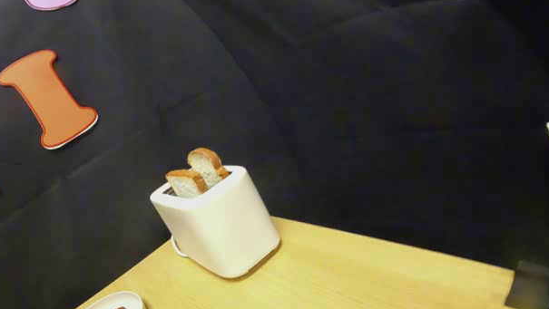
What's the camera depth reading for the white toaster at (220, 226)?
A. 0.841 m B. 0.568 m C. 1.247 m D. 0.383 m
D. 0.383 m
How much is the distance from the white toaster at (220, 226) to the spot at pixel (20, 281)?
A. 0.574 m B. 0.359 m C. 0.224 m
A. 0.574 m
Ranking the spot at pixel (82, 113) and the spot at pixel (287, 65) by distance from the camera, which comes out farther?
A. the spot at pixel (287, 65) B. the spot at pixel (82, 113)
A. the spot at pixel (287, 65)
